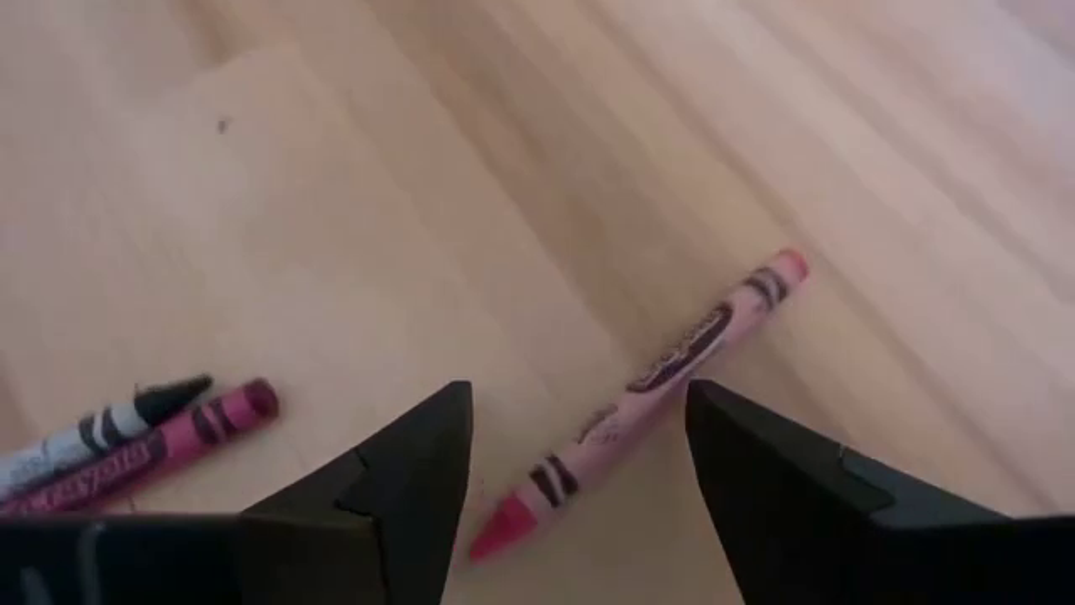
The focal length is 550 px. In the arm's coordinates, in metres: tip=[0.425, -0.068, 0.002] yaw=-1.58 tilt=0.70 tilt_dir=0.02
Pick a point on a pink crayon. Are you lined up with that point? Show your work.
Pink crayon: at (647, 404)
Spot straight below the gripper: (583, 403)
Gap right in the picture ~ 0.013 m
Gap up in the picture ~ 0.000 m
Picture right, in the arm's axes = (cos(yaw), sin(yaw)) = (cos(-1.58), sin(-1.58)) = (-0.009, -1.000)
Picture up, in the arm's axes = (-sin(yaw), cos(yaw)) = (1.000, -0.009)
Move = gap right * picture right + gap up * picture up = 0.013 * (-0.009, -1.000) + 0.000 * (1.000, -0.009) = (0.000, -0.013) m
Goal = tip + move = (0.425, -0.068) + (0.000, -0.013) = (0.425, -0.081) m
Distance to move = sqrt(0.000**2 + (-0.013)**2) = 0.013 m
Lined up (within 0.02 m)? 0.013 < 0.02, so yes
